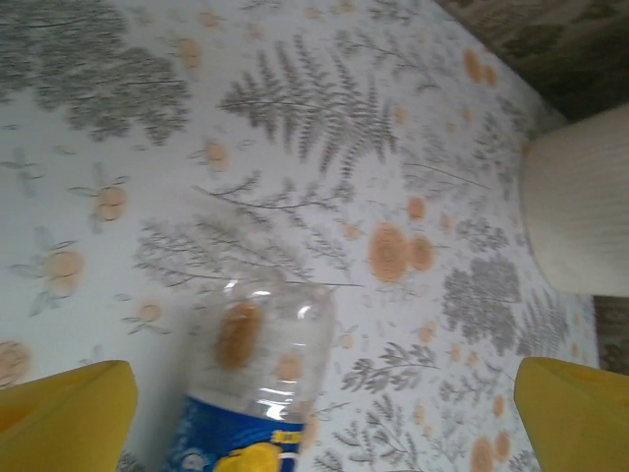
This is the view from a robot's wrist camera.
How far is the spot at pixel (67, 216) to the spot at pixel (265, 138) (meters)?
0.119 meters
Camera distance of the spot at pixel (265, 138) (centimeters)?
24.0 centimeters
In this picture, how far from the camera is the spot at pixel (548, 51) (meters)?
0.510 meters
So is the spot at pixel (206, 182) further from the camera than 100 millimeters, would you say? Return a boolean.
true
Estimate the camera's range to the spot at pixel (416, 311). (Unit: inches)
12.3 inches
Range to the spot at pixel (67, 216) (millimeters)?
168 millimeters
